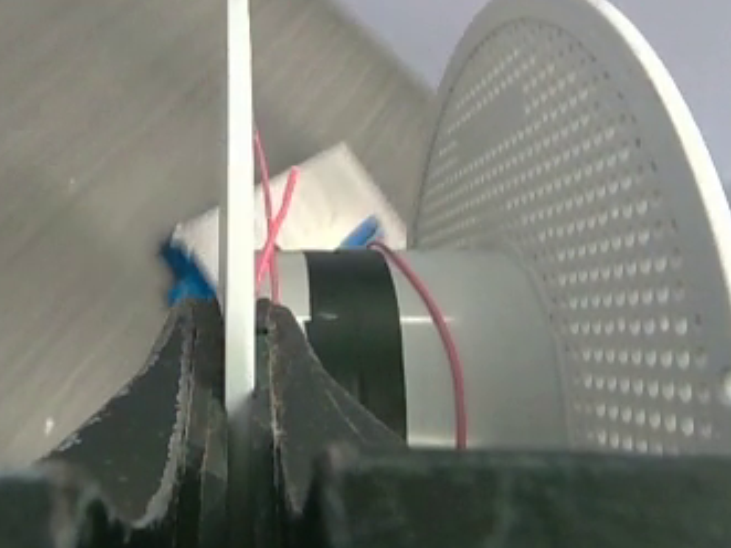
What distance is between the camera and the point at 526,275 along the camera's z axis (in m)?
0.18

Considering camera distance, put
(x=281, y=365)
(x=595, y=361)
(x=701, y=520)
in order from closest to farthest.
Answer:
(x=701, y=520), (x=281, y=365), (x=595, y=361)

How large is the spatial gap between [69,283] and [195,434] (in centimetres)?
50.1

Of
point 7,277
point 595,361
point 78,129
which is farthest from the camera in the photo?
point 78,129

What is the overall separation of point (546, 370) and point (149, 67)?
0.58 m

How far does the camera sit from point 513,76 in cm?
18.6

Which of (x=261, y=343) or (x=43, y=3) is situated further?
(x=43, y=3)

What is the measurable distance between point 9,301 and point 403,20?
1.693 ft

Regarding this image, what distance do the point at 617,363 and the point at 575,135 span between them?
1.59 inches

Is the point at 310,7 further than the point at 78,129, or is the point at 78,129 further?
the point at 310,7

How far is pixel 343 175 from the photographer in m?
0.70

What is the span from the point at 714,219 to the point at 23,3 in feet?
2.07

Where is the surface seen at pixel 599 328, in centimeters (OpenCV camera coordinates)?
(3.8, 0.9, 14.8)

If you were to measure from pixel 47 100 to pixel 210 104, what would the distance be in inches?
5.50

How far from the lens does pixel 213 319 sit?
12.5cm

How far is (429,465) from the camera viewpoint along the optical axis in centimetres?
3.6

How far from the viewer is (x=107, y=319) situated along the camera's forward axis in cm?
56.2

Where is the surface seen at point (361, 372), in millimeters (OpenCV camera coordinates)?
(-1, 18, 161)

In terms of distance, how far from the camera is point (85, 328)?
0.55 meters

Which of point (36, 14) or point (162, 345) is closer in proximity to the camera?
point (162, 345)

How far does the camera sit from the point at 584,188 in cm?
15.2

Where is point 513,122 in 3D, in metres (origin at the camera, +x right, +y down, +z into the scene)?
(0.031, -0.032, 0.186)

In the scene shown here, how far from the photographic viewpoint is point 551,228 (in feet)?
0.55
